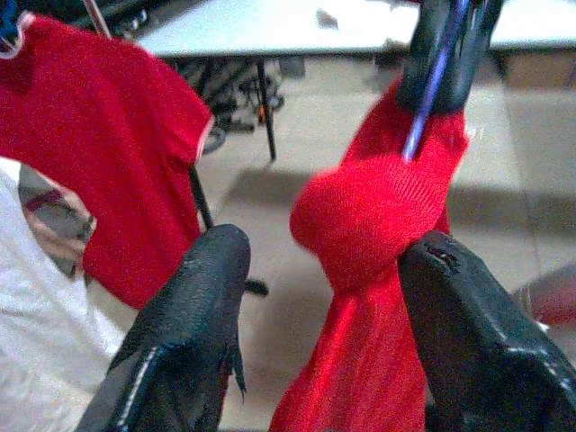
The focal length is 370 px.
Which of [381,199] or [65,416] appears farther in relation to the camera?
[65,416]

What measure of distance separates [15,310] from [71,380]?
0.686ft

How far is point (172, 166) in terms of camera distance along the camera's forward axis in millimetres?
752

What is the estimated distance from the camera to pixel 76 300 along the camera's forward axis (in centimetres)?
59.3

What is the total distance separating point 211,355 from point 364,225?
0.172 ft

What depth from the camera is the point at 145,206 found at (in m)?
0.755

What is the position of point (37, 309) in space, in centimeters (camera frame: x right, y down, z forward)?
(-40.3, 14.9, 58.0)

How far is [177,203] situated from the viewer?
2.643 feet

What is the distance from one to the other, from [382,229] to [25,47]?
675 mm

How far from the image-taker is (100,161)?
2.221 ft

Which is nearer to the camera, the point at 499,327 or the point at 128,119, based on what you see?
the point at 499,327

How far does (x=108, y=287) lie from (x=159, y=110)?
0.440 metres

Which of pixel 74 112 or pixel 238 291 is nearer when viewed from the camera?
pixel 238 291

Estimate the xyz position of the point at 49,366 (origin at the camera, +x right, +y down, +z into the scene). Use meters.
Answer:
(-0.428, 0.268, 0.649)

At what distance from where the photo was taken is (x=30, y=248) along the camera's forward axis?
520 mm

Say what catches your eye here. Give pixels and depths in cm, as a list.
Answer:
- bunched red shoulder (369,217): 9.8 cm

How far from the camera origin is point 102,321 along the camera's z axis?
2.145 feet

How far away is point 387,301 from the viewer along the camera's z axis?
110 millimetres
